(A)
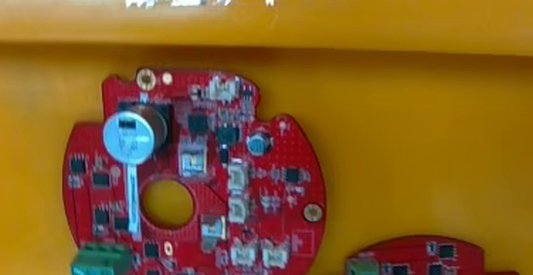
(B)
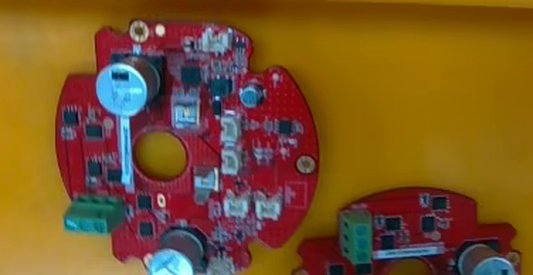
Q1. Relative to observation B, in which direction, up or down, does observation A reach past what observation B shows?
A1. up

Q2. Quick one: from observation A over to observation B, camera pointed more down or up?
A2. down

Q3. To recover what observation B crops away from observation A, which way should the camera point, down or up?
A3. up

